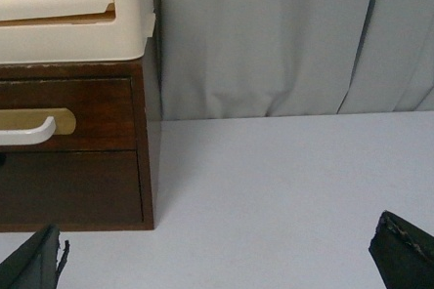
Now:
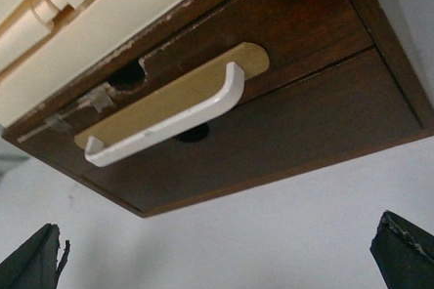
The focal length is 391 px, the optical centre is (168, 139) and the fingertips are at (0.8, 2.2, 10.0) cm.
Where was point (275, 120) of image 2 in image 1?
[56, 175]
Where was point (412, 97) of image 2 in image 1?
[144, 195]
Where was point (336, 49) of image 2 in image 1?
[115, 141]
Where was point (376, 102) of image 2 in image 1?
[123, 189]
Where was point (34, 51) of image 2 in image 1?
out of view
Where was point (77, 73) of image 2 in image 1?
out of view
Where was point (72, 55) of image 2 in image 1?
out of view
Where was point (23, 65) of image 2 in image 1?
out of view
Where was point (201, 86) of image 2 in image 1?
[21, 122]
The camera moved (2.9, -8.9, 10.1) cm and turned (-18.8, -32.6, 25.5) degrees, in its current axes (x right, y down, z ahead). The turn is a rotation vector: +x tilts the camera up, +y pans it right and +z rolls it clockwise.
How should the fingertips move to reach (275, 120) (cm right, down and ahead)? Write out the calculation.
Match in image 1: (56, 175)
Lens distortion: small
Corrected for the turn = (56, 175) rotated by (18.8, 32.6, -25.5) degrees = (276, 40)
Shift in y = 40 − 120 = -80 px
Pixels from centre = 40 − 139 = -99 px
Depth = (focal length × move down − pixels from centre × move ahead) / shift = (391 × (-8.9) − (-99) × 10.1) / (-80) = (-3479.9 − (-999.9)) / (-80) = -2480 / (-80) = 31.0 cm
Right of the camera = (x − centre x) × depth / focal length = (275 − 168) × 31.0 / 391 = 8.5 cm
Down from the camera = (y − centre y) × depth / focal length = (120 − 139) × 31.0 / 391 = -1.5 cm
From the fingertips = (right, down, depth) − fingertips = (8.5, -1.5, 31.0) − (0.8, 2.2, 10.0) = (7.7, -3.7, 21.0) cm
If I closed now, would that point be between the fingertips? no
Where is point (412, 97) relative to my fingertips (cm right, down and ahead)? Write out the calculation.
Match in image 1: (144, 195)
Lens distortion: small
Corrected for the turn = (144, 195) rotated by (18.8, 32.6, -25.5) degrees = (381, 14)
Shift in y = 14 − 97 = -83 px
Pixels from centre = 14 − 139 = -125 px
Depth = (focal length × move down − pixels from centre × move ahead) / shift = (391 × (-8.9) − (-125) × 10.1) / (-83) = (-3479.9 − (-1262.5)) / (-83) = -2217.4 / (-83) = 26.7 cm
Right of the camera ≈ 16.9 cm
Down from the camera ≈ -2.9 cm
From the fingertips = (right, down, depth) − fingertips = (16.9, -2.9, 26.7) − (0.8, 2.2, 10.0) = (16.1, -5.1, 16.7) cm
If I closed now, would that point be between the fingertips? no
